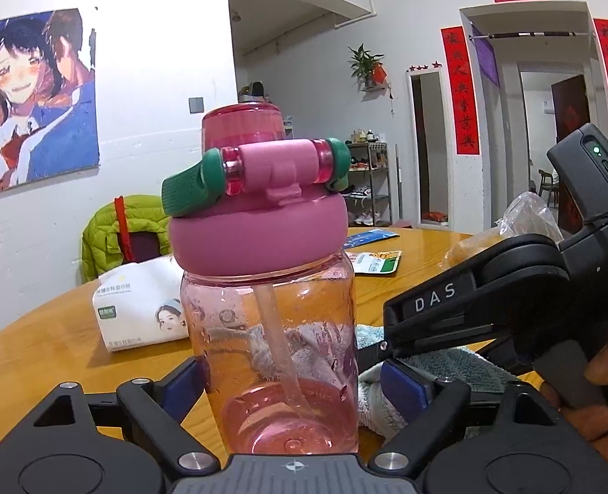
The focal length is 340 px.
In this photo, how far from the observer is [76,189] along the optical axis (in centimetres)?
125.6

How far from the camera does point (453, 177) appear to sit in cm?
257.8

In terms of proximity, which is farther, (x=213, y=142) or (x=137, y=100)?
(x=137, y=100)

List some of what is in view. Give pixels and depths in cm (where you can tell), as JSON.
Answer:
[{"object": "bottle", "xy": [270, 327], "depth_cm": 10.5}, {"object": "poster", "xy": [26, 103]}, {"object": "green jacket", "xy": [102, 231], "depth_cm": 122.0}]

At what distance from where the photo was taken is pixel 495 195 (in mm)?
3101

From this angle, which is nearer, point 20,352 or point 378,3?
point 20,352

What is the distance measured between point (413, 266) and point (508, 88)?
3849 mm

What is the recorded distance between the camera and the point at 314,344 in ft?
0.35

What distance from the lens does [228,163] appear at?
0.09 meters

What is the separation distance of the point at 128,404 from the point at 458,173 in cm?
287.2

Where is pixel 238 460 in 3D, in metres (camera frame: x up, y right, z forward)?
(-0.042, -0.013, 0.055)

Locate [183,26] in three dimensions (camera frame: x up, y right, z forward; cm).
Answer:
(127.1, -65.9, 150.4)

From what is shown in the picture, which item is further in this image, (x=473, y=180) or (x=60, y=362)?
(x=473, y=180)

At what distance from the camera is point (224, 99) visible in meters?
1.76

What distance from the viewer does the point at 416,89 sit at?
259.9cm

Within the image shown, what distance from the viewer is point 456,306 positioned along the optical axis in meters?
0.13

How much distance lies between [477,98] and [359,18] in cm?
139.9

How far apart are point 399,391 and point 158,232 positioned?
1.43m
